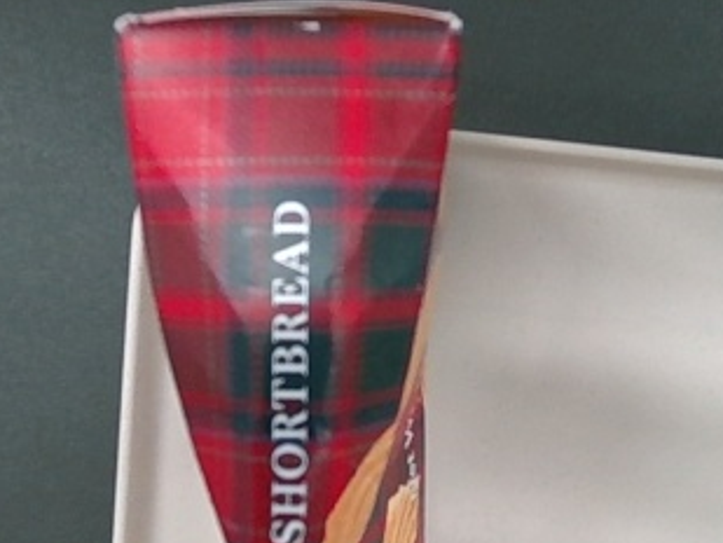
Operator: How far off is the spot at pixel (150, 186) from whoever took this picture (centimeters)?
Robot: approx. 10.8 centimeters
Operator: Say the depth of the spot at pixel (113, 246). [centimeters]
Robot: approx. 24.9 centimeters
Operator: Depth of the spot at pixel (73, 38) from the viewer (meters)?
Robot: approx. 0.247 meters
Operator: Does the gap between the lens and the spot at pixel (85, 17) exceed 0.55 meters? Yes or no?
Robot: no
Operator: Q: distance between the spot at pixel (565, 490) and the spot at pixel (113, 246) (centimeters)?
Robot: approx. 14.5 centimeters
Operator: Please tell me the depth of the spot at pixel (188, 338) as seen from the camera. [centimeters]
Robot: approx. 10.9 centimeters
